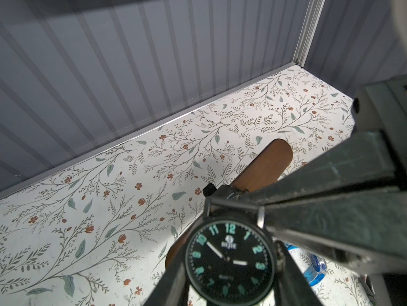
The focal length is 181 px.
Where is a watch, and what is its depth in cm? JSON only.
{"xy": [230, 264], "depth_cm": 6.9}
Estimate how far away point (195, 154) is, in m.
0.479
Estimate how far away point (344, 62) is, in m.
0.661
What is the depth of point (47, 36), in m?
0.317
